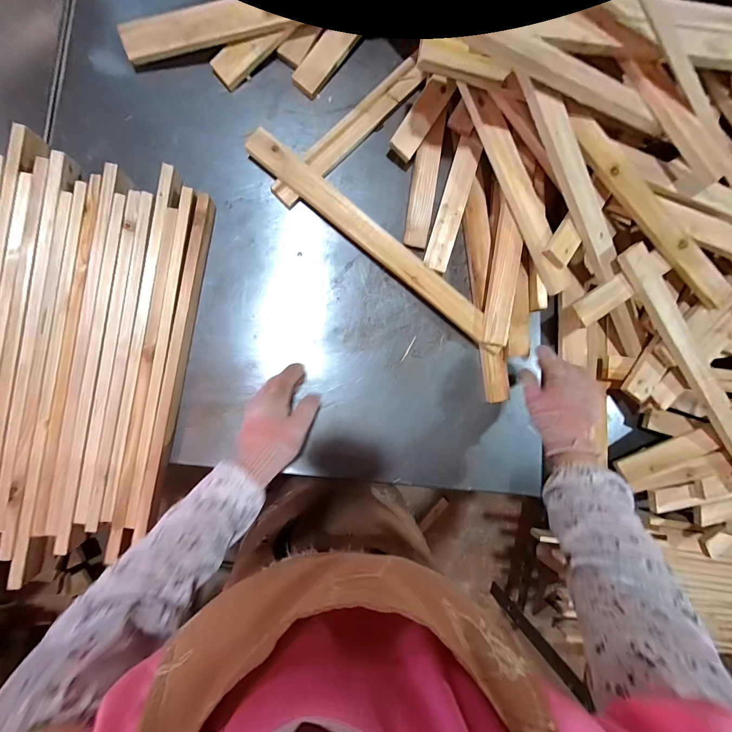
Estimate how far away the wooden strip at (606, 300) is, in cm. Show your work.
Edge pixels: (577, 317), (628, 284)
Actual span ~ 9.3 cm
Span in pixels = sqrt((628 - 577)**2 + (317 - 284)**2) = 61 px
Focal length ~ 330 px
Depth = focal length * actual span / span in pixels = 330 * 9.3 / 61 = 50.3 cm
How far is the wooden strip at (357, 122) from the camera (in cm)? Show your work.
Edge pixels: (278, 199), (418, 68)
Actual span ~ 30.2 cm
Span in pixels = sqrt((418 - 278)**2 + (199 - 68)**2) = 192 px
Depth = focal length * actual span / span in pixels = 330 * 30.2 / 192 = 51.9 cm
